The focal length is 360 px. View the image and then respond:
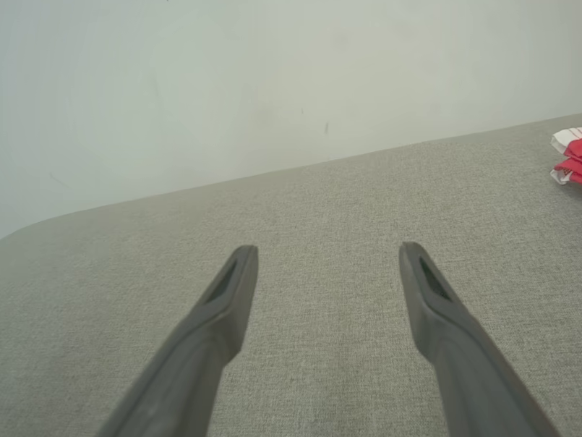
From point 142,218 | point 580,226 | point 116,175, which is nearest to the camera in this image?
point 580,226

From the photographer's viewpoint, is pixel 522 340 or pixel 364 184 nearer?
pixel 522 340

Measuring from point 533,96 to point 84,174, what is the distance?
864 millimetres

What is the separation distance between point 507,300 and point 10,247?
0.631m

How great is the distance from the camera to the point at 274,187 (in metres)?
0.442

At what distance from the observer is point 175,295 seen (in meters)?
0.297

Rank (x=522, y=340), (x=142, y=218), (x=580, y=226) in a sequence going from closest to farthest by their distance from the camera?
(x=522, y=340), (x=580, y=226), (x=142, y=218)

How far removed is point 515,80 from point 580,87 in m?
0.104

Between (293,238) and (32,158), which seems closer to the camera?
(293,238)

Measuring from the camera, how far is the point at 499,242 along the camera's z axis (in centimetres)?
22.7

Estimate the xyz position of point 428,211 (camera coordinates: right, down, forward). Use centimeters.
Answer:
(11.6, -0.6, 28.5)

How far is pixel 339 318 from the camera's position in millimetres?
222

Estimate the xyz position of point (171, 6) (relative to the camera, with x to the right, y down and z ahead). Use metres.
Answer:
(-0.182, -0.330, 0.594)

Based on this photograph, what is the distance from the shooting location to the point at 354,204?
33.4 centimetres

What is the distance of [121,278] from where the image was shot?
1.139 ft

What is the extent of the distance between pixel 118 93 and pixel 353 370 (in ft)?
2.222

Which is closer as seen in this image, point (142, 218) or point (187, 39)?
point (142, 218)

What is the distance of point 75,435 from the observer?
0.730 feet

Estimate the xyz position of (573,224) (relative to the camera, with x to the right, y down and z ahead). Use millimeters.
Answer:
(197, 3, 218)

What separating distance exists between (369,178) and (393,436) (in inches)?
10.61

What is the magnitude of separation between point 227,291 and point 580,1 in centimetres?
64.6

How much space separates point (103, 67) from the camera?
0.672 meters

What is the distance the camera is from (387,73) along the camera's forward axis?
56.4 centimetres
